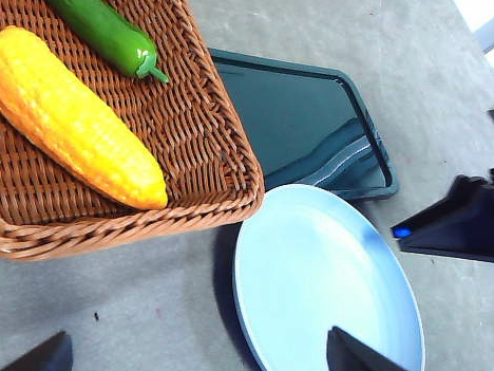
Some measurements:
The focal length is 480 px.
What lateral offset separates the basket at column 14, row 202 from the gripper's fingertips?
11.0 cm to the left.
Where do I need to move, side to side and up and down, to be pointing at the corn at column 41, row 98?
9.1 cm to the left, 4.4 cm up.
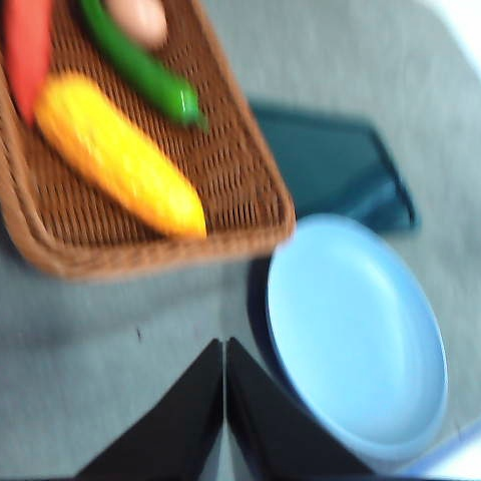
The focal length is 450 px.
What lateral offset separates the green pepper at column 164, row 89 from the gripper's fingertips?
4.8 cm to the left.
Where do I need to move, side to side and up and down, to be pointing at the corn at column 80, row 122?
9.1 cm to the left, 4.1 cm up.
